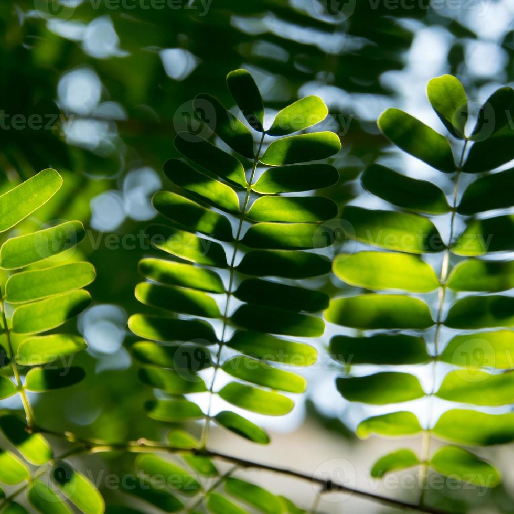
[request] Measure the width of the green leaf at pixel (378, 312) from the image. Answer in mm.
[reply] around 6 millimeters
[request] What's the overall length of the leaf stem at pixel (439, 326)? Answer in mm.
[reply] around 73 millimeters
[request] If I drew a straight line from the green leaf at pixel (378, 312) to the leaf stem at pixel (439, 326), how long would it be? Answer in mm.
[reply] around 13 millimeters
